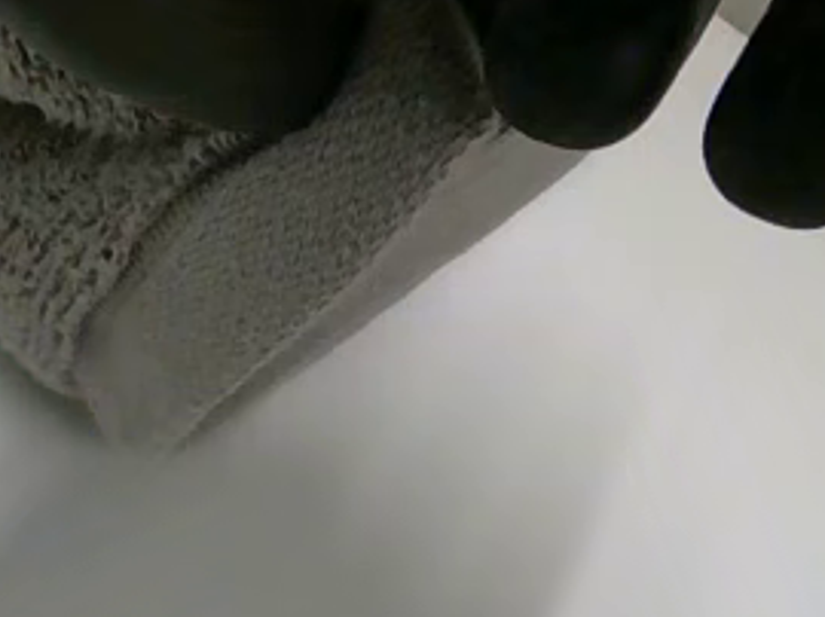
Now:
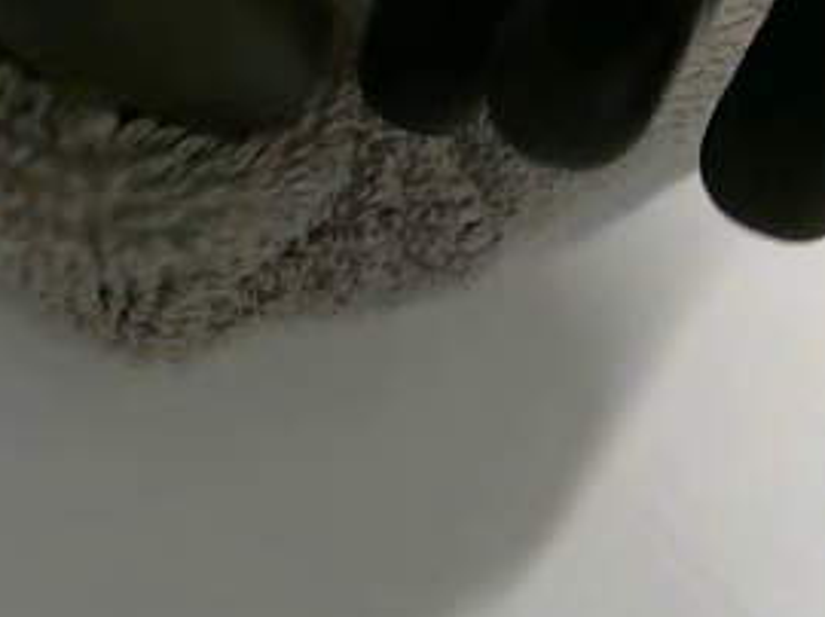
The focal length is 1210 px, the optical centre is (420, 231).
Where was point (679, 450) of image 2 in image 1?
out of view
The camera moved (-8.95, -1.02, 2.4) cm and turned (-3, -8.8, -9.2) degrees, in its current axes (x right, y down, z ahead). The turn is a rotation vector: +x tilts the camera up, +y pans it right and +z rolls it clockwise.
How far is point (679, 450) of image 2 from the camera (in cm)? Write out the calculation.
In image 1: out of view, so can't triangulate
Depth by eye ≈ 17.1 cm
